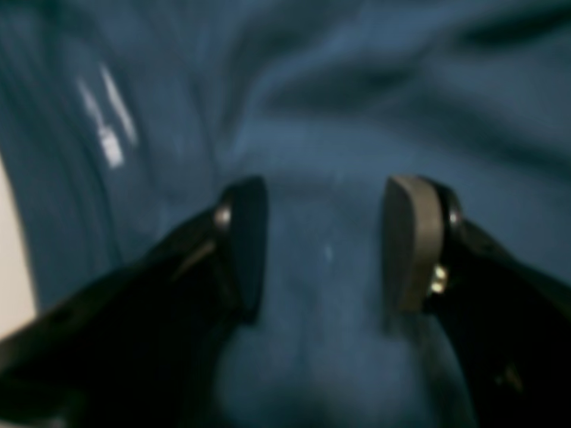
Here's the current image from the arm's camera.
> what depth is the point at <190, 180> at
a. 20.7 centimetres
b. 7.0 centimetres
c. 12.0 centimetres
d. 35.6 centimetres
c.
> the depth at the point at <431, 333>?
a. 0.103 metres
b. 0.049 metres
a.
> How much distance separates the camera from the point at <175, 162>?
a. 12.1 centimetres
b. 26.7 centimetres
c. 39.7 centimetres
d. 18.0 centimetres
a.
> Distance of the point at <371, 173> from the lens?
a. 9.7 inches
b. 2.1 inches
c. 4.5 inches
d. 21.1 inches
c.
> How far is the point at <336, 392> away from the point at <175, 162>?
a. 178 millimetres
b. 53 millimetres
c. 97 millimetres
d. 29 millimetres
c.
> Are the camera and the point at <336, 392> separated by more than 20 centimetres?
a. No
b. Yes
a.
